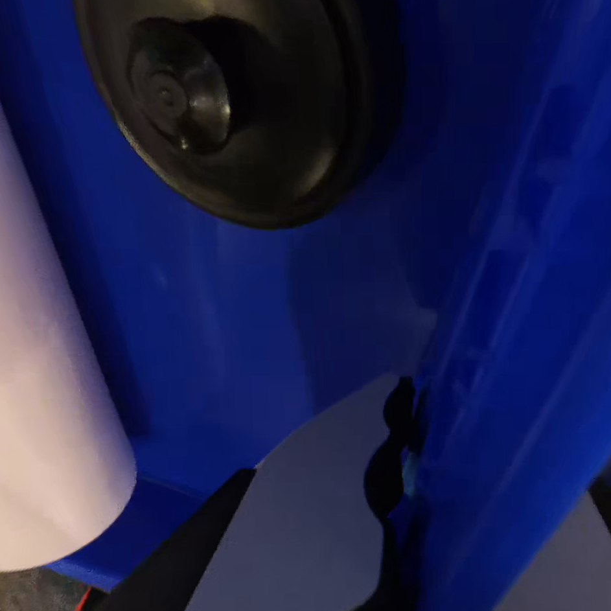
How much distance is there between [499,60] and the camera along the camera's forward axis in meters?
0.114

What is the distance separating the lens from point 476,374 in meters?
0.066

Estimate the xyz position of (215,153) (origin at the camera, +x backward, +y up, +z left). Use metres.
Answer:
(-0.126, 0.030, 0.017)

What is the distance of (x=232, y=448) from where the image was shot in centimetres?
21.5

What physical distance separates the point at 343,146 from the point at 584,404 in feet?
0.292

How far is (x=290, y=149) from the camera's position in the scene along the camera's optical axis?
120 mm

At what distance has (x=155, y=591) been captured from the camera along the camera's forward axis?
0.240 feet

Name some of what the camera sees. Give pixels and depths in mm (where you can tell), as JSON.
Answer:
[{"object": "black lid", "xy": [234, 34], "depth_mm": 113}, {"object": "blue bin", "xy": [577, 128]}]

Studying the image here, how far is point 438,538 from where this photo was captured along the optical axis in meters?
0.064

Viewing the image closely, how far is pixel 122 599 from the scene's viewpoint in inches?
2.87

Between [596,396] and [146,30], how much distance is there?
104 mm

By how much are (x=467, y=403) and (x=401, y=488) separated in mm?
47

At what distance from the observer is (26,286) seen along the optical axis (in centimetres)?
16.2

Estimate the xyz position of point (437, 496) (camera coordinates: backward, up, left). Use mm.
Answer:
(-71, -28, -19)
